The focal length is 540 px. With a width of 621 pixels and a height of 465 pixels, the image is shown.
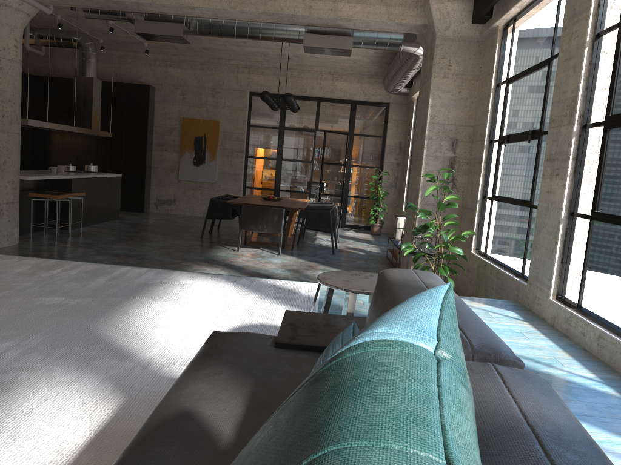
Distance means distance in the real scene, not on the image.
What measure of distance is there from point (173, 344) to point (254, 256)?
5.48 meters

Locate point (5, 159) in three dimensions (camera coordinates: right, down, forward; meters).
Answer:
(-4.09, -0.98, 7.21)

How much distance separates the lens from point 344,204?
43.6ft

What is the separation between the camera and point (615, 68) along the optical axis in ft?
11.3

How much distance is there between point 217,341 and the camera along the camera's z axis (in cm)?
184

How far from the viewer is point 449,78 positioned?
6.54 meters

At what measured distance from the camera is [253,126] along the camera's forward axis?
13183 mm

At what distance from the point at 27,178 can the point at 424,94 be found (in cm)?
576

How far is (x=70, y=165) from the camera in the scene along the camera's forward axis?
1035 cm

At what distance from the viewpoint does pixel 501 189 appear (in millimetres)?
5543

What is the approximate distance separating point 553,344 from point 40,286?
344 centimetres

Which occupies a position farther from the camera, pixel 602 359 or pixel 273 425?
pixel 602 359

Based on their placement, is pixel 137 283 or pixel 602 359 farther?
pixel 137 283

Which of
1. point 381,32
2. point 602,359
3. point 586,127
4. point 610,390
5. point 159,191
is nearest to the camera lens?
point 610,390

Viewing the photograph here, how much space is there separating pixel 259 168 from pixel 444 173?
26.7ft

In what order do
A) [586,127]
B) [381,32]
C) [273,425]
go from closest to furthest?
[273,425] < [586,127] < [381,32]

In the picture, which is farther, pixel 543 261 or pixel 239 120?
pixel 239 120

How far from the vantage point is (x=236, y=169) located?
13.1 meters

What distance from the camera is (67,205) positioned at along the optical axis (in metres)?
9.22

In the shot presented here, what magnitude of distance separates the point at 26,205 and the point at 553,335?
786 centimetres

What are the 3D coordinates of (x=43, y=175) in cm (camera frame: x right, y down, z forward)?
(-415, -88, 835)

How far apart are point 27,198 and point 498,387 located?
29.6 feet

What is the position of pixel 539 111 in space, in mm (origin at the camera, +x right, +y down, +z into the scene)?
(1997, -1060, 4691)
